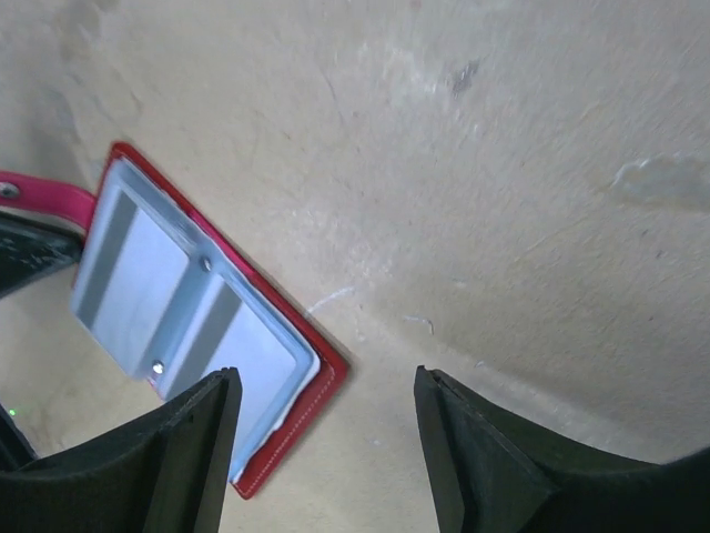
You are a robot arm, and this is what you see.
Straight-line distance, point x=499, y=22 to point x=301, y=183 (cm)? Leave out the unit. 8.6
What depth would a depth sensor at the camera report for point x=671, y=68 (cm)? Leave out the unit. 12.4
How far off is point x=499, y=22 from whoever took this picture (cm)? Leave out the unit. 14.1
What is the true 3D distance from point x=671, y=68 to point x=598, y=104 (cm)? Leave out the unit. 1.7
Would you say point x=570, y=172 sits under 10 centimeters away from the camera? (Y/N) N
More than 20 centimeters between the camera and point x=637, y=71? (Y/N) N
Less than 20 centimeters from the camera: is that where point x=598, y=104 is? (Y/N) Y
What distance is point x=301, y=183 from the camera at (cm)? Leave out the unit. 18.5
